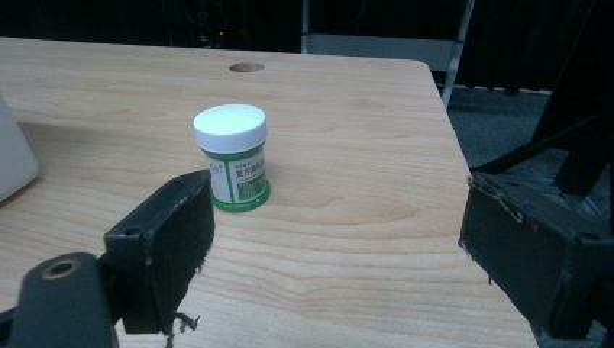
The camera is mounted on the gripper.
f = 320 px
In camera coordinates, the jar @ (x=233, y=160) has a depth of 175 millimeters.
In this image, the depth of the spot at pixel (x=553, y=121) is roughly 1085 millimeters.
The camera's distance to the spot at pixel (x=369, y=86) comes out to 376 millimeters.
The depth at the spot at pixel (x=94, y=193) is 208 millimeters.
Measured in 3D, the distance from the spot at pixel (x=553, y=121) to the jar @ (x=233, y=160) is 1293 millimeters.
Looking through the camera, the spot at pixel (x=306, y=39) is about 1398 millimeters away.
